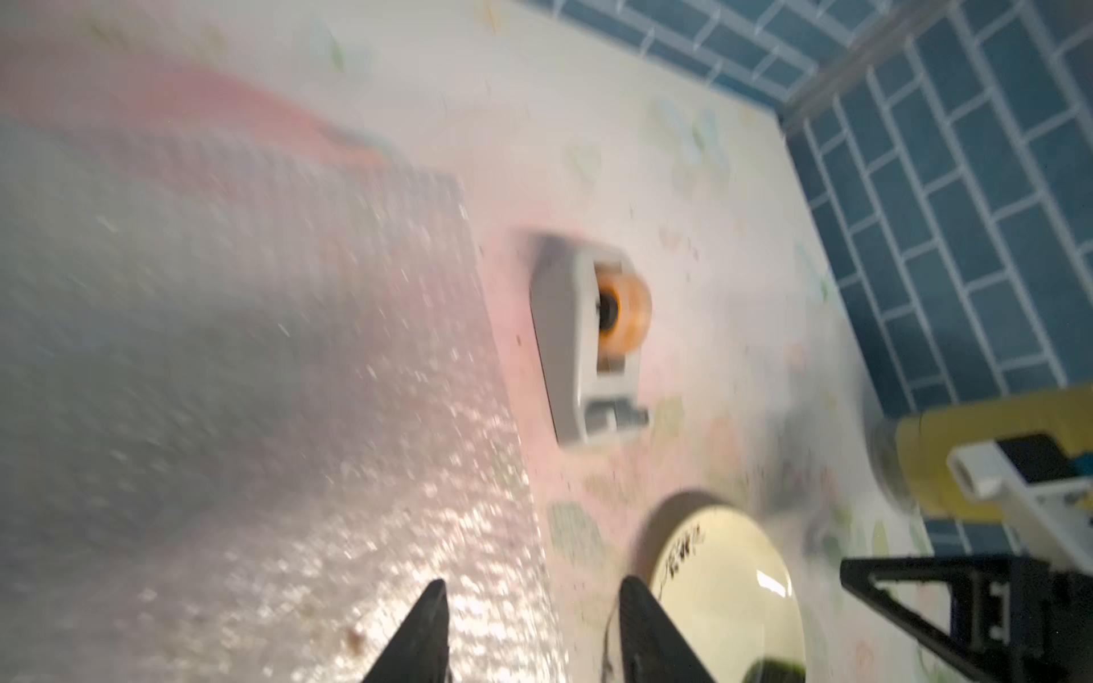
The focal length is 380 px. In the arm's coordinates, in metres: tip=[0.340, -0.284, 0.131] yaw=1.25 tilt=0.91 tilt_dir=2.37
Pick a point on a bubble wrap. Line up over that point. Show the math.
Bubble wrap: pixel (259, 453)
Spot straight below the gripper: (424, 530)
Error right in the picture ≈ -0.075 m
Error up in the picture ≈ 0.032 m
Picture right, in the arm's axes = (cos(yaw), sin(yaw)) = (cos(1.25), sin(1.25)) = (0.315, 0.949)
Picture up, in the arm's axes = (-sin(yaw), cos(yaw)) = (-0.949, 0.315)
Move = error right × picture right + error up × picture up = -0.075 × (0.315, 0.949) + 0.032 × (-0.949, 0.315) = (-0.054, -0.061) m
Target = tip + move = (0.340, -0.284) + (-0.054, -0.061) = (0.286, -0.345) m
Distance to move = √((-0.054)² + (-0.061)²) = 0.081 m
Already lined up (within 0.02 m)? 0.081 ≥ 0.02, so no
